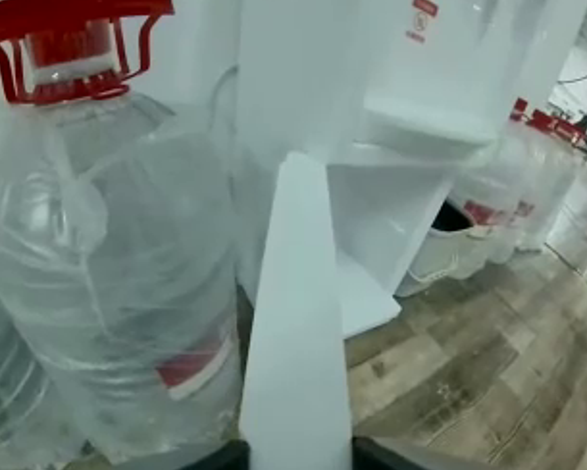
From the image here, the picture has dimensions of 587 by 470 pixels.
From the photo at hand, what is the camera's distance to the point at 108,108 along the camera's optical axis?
18.1cm

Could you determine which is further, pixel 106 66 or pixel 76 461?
pixel 76 461

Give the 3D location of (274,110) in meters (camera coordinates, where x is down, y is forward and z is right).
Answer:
(-0.152, 0.355, -0.023)

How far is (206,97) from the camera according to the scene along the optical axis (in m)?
0.441

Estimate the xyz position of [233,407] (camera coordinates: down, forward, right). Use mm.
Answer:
(276, 413, -101)

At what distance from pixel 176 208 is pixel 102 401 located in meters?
0.227

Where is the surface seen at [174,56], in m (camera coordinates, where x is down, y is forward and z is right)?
(-0.256, 0.382, -0.165)

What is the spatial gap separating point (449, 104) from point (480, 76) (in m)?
0.062

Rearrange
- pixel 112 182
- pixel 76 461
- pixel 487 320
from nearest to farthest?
pixel 112 182, pixel 76 461, pixel 487 320

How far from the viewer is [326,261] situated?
147 millimetres

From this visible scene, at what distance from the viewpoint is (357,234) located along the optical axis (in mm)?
639

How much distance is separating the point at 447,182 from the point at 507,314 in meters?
0.555

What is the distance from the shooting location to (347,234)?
665 millimetres

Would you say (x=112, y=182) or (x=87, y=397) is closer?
(x=112, y=182)

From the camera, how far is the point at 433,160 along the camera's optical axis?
331mm

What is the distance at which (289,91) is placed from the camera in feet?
1.035

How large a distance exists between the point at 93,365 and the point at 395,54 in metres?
0.404

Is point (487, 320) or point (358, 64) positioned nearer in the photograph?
point (358, 64)

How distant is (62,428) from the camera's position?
0.919 feet

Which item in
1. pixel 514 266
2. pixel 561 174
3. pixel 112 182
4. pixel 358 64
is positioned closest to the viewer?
pixel 112 182

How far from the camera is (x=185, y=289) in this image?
23.1 cm

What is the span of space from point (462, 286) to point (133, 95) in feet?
2.914

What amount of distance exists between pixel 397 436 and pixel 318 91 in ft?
1.749
